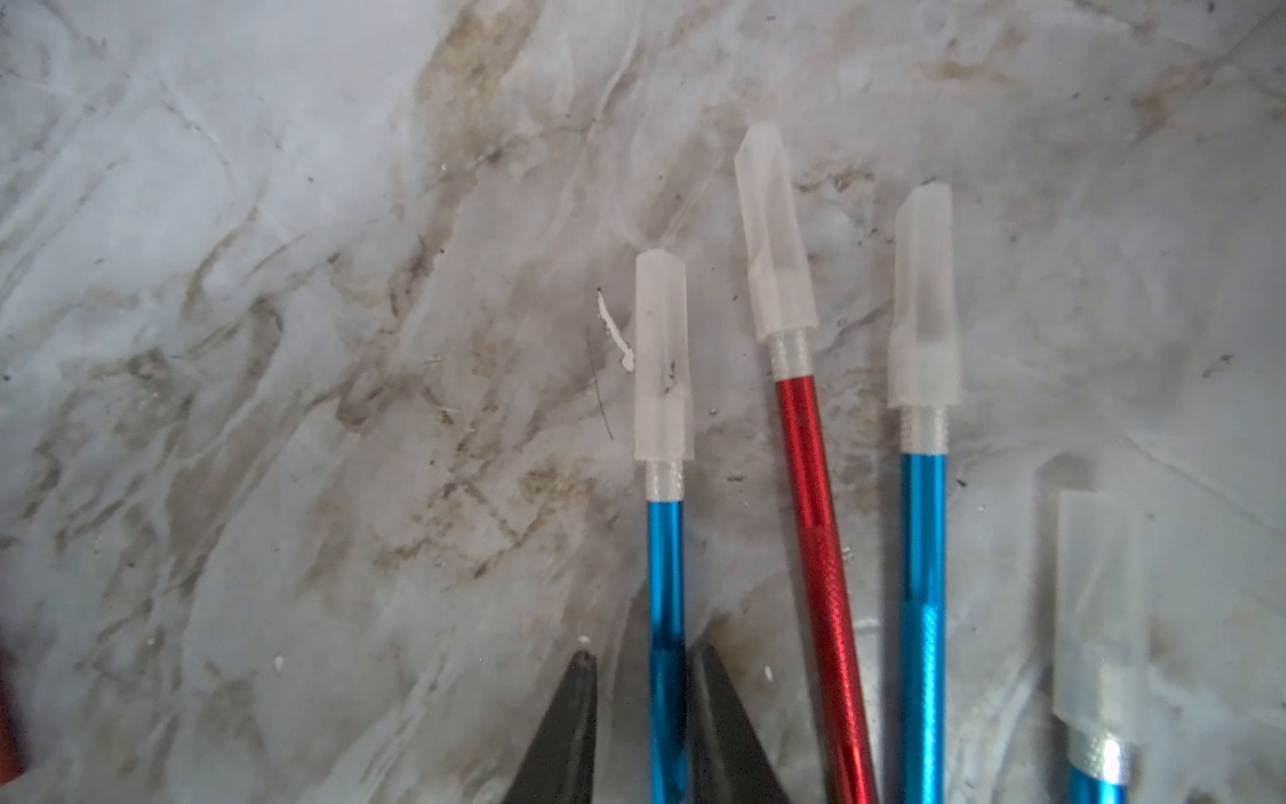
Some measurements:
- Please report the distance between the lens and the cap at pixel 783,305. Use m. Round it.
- 0.09 metres
